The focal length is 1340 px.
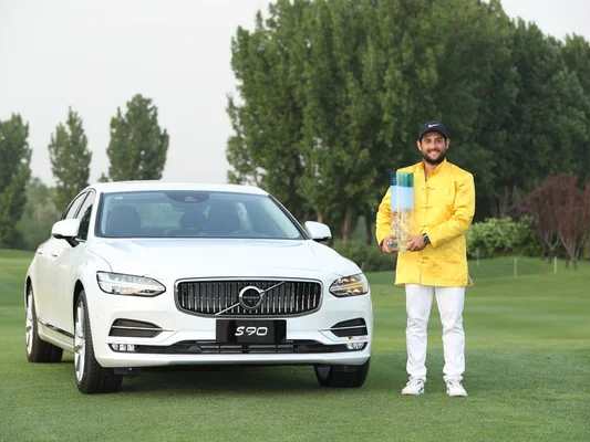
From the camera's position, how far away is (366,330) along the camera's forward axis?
413 inches

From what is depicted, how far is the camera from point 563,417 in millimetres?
9046

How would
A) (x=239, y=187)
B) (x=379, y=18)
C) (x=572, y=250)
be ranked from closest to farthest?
(x=239, y=187) < (x=572, y=250) < (x=379, y=18)

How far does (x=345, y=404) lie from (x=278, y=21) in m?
67.3

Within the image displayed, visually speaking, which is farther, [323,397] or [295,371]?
[295,371]

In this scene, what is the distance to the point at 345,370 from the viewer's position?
1069 cm

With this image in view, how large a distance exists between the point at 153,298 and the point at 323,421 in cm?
178

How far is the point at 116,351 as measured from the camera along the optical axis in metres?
9.99

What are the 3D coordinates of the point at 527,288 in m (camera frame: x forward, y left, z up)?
(42.15, -7.31, -2.14)

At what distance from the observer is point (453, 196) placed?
1050 cm

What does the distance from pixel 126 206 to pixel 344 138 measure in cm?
5786

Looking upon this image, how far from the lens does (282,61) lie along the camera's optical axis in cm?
7181

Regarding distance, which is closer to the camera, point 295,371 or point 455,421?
point 455,421

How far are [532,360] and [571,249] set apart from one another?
40003mm

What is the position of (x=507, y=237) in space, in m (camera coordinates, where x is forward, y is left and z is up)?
(63.90, -10.13, -0.76)

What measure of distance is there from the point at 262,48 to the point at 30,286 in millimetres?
61376

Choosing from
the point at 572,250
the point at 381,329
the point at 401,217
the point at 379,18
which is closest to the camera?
the point at 401,217

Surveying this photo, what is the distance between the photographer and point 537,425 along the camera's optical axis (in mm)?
8601

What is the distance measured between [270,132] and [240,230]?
2395 inches

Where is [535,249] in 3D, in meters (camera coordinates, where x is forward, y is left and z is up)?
(63.25, -11.33, -1.33)

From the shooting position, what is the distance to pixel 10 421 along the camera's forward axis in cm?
886

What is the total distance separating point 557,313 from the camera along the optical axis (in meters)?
27.4

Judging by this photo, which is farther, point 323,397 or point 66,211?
point 66,211
